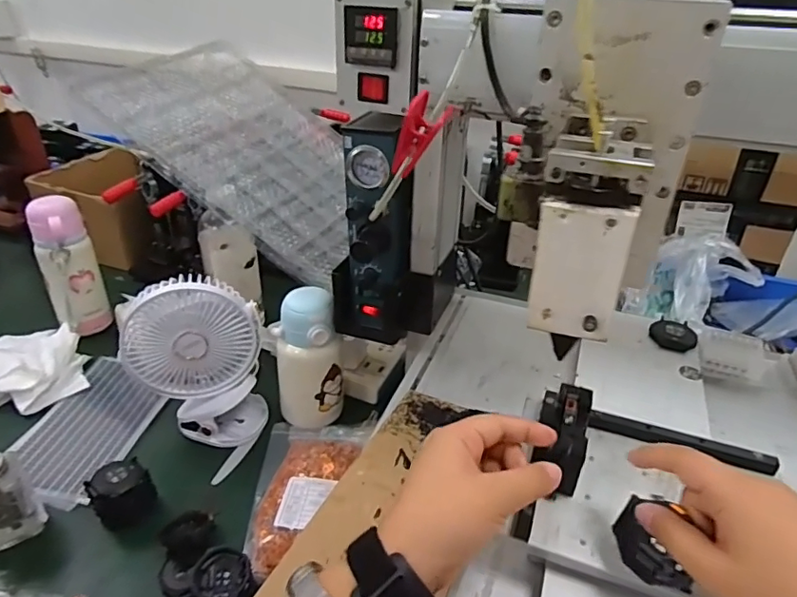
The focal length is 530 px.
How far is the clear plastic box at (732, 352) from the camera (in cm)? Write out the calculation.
Endpoints: (698, 350), (766, 361)
True span ≈ 7.6 cm
Apparent span = √((766 − 698)² + (361 − 350)²) = 69 px
Distance from the camera = focal length × true span ÷ apparent span = 530 × 7.6 ÷ 69 = 58.4 cm
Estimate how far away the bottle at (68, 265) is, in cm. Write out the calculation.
Endpoints: (46, 195), (93, 335)
True span ≈ 21.9 cm
Apparent span = √((93 − 46)² + (335 − 195)²) = 148 px
Distance from the camera = focal length × true span ÷ apparent span = 530 × 21.9 ÷ 148 = 78.4 cm
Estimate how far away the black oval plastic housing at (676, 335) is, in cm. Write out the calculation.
Endpoints: (648, 331), (697, 341)
True span ≈ 5.6 cm
Apparent span = √((697 − 648)² + (341 − 331)²) = 50 px
Distance from the camera = focal length × true span ÷ apparent span = 530 × 5.6 ÷ 50 = 59.4 cm
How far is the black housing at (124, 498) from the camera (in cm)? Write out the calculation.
Endpoints: (91, 506), (152, 479)
True span ≈ 7.1 cm
Apparent span = √((152 − 91)² + (506 − 479)²) = 67 px
Distance from the camera = focal length × true span ÷ apparent span = 530 × 7.1 ÷ 67 = 56.2 cm
